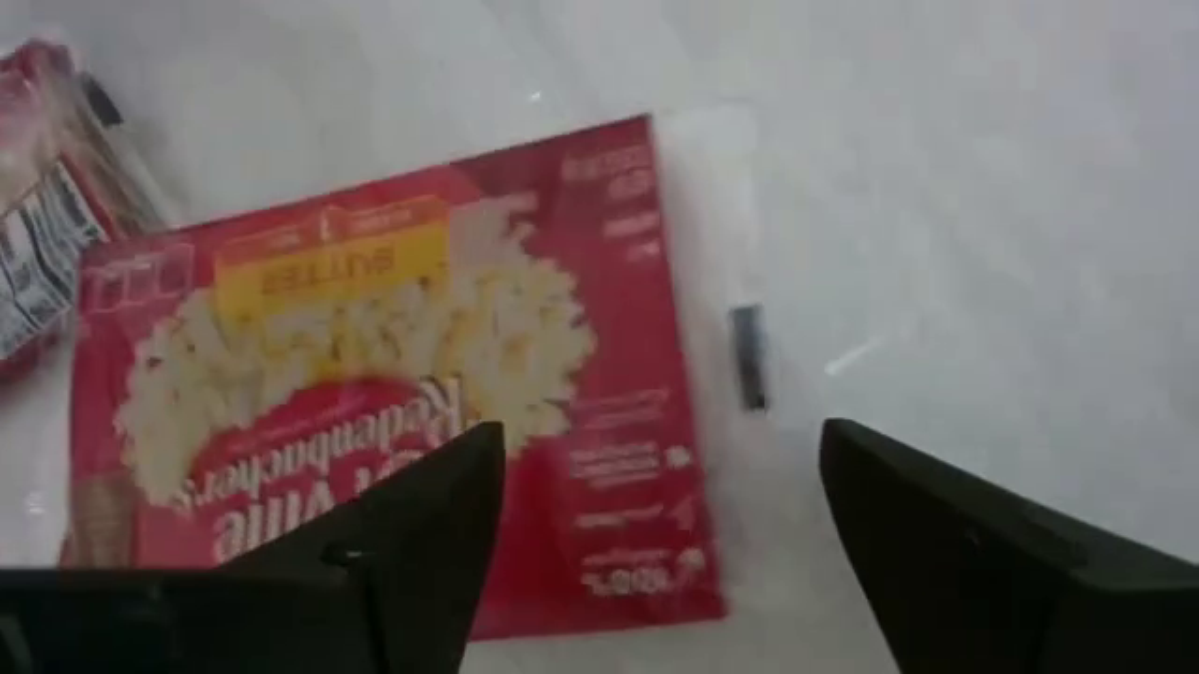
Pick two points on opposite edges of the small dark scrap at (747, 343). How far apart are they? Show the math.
True size ≈ 2.3 cm
Edges: (745, 305), (753, 410)
Size in pixels = √((753 - 745)² + (410 - 305)²) = 105 px
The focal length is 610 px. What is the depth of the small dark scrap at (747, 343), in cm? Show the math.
Distance = focal length × true size / size in pixels = 610 × 2.3 / 105 = 13.4 cm
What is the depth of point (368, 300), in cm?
13.4
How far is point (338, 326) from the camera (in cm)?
13.4
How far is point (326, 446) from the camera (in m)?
0.128
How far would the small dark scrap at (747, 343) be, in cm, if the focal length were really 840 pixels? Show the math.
Distance = focal length × true size / size in pixels = 840 × 2.3 / 105 = 18.4 cm
